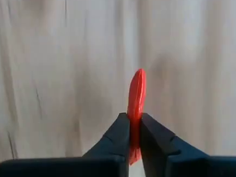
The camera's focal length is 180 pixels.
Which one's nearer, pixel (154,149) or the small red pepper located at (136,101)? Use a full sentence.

Looking at pixel (154,149) and the small red pepper located at (136,101), the camera sits closer to pixel (154,149).

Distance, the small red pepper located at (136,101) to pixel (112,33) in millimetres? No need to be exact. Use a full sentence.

The small red pepper located at (136,101) and pixel (112,33) sit about 50mm from each other.

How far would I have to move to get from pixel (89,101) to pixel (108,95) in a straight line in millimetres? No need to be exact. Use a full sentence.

A string stretched from pixel (89,101) to pixel (108,95) would measure 15mm.

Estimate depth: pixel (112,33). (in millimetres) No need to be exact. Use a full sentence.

Relative to the camera, pixel (112,33) sits at a depth of 121mm.

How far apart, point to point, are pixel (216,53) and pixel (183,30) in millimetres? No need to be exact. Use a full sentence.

The straight-line distance between pixel (216,53) and pixel (183,30) is 28mm.

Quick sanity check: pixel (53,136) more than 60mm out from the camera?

Yes

